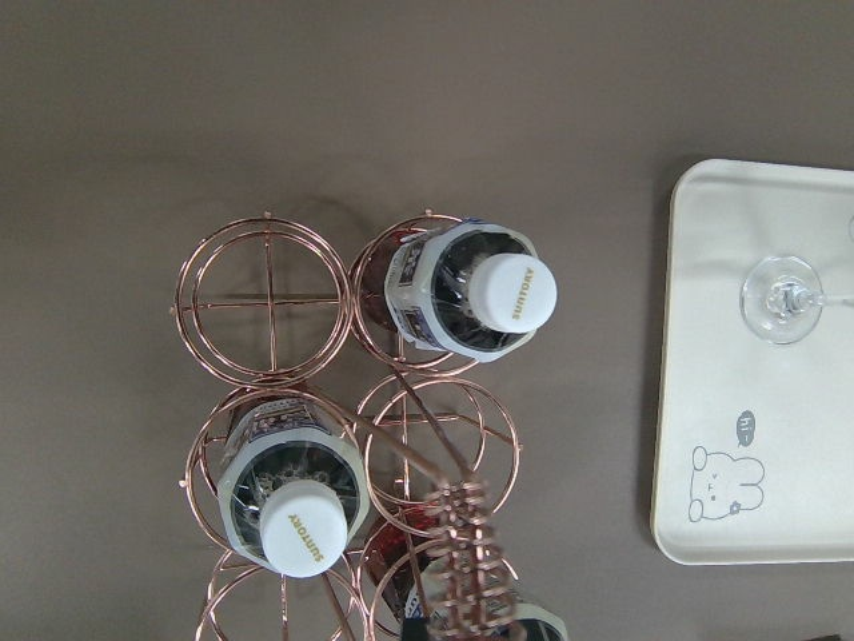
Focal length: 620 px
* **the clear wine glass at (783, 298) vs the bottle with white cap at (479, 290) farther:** clear wine glass
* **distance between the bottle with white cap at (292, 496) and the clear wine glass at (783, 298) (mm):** 424
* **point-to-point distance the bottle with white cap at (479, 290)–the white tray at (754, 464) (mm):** 360
